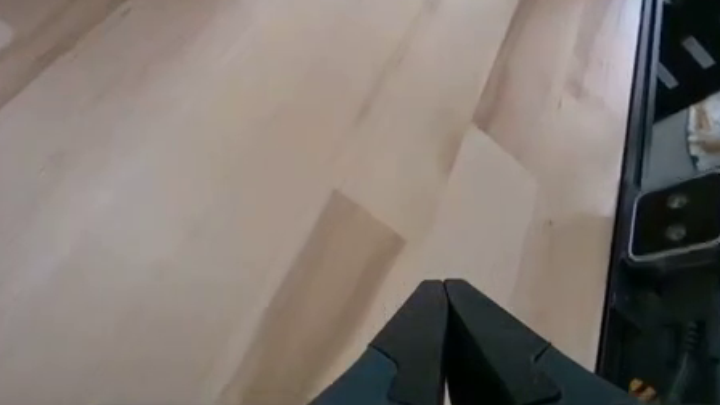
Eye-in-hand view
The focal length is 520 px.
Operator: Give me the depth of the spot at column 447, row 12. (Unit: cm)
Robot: 23.9 cm
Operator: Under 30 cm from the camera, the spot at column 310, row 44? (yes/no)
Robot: Yes
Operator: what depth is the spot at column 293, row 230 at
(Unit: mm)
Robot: 160 mm
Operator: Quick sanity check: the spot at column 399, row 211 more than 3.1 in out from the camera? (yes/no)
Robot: Yes
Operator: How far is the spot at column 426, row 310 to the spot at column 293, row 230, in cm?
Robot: 8.1 cm
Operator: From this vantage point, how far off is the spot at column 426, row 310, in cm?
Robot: 8.7 cm
